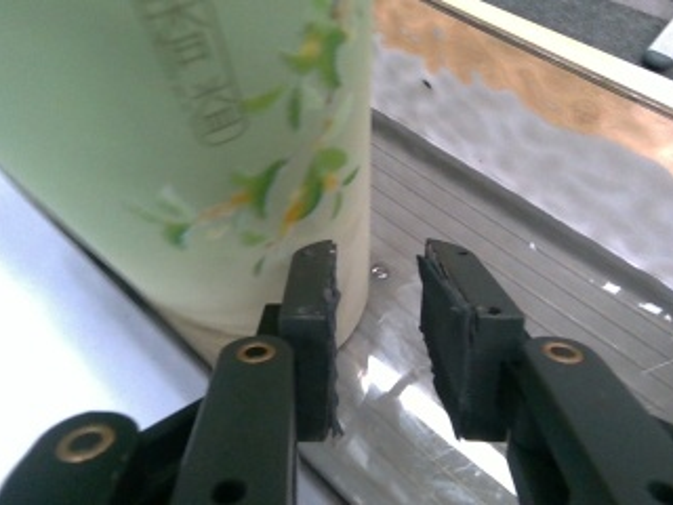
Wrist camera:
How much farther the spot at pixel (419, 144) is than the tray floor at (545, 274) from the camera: 36 mm.
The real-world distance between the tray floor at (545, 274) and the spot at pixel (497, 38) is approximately 99 mm.
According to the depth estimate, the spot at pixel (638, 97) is 145 mm from the camera.
